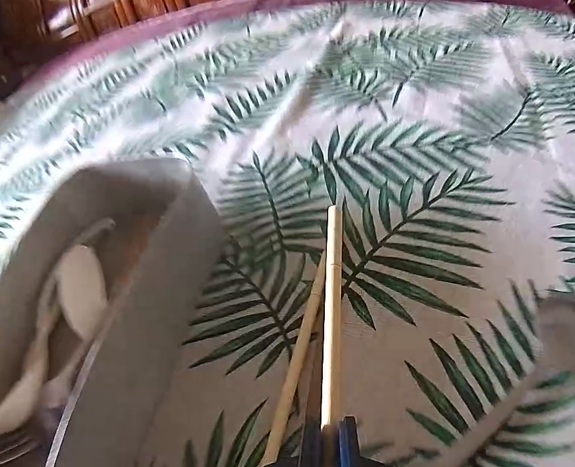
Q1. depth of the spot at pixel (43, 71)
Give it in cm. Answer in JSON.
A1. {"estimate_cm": 137.6}

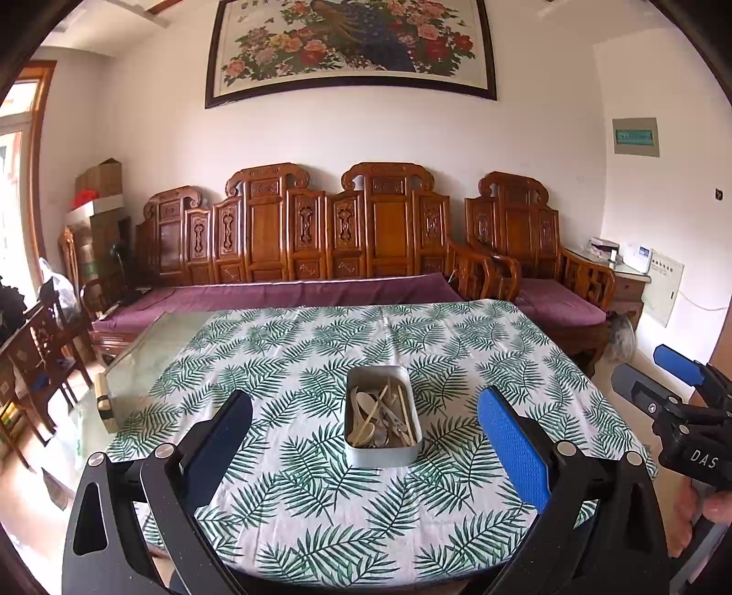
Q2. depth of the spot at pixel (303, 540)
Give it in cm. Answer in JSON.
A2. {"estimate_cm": 27.9}

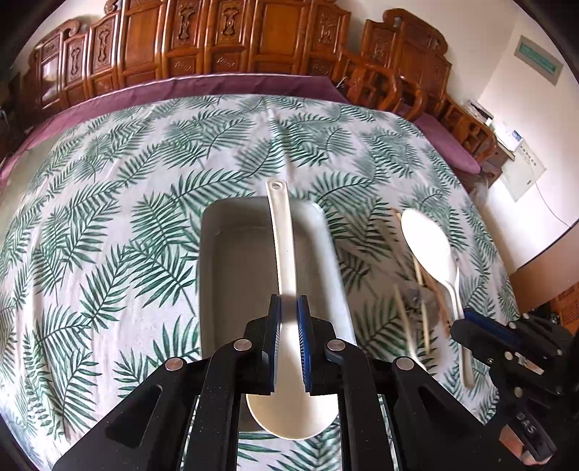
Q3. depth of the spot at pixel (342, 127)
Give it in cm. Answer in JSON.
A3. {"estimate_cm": 43.7}

